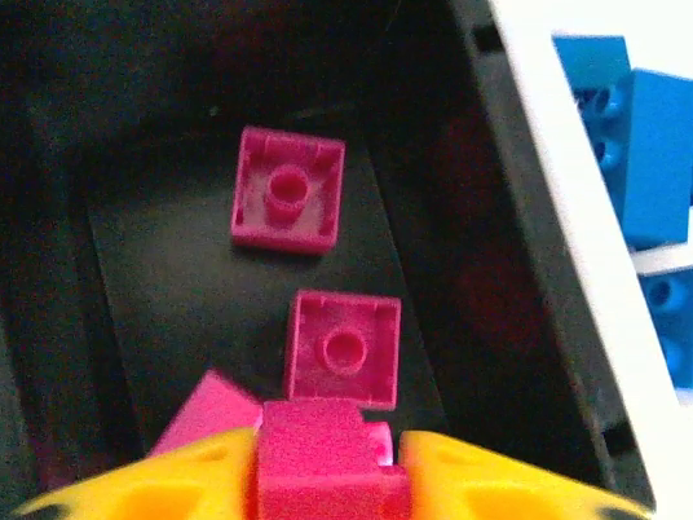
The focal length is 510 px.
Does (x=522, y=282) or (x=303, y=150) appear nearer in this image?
(x=522, y=282)

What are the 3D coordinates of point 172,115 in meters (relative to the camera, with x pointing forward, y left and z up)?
(0.155, 0.053, 0.044)

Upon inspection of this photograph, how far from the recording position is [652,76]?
146 millimetres

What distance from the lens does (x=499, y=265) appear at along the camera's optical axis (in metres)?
0.120

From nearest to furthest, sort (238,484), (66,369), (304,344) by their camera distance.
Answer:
(238,484) → (66,369) → (304,344)

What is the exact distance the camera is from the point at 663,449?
0.343 ft

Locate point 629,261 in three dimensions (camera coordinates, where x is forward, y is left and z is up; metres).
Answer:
(0.110, -0.060, 0.000)

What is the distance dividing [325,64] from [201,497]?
12.3 cm

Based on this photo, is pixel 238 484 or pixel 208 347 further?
pixel 208 347

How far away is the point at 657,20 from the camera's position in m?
0.213

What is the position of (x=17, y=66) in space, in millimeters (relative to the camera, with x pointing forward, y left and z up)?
(109, 72, 43)

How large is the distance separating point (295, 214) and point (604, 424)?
0.097 metres

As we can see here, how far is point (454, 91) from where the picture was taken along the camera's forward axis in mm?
120

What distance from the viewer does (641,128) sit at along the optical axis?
0.469ft

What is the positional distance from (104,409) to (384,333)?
7.9 centimetres

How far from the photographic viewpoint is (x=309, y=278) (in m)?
0.172

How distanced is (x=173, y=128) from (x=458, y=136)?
9.2cm

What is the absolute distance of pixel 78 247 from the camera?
0.457 ft

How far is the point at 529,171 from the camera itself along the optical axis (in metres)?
0.110

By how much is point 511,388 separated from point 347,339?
1.86 inches

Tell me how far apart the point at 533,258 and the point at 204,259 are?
0.340 feet

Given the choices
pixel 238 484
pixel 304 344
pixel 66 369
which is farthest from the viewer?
pixel 304 344
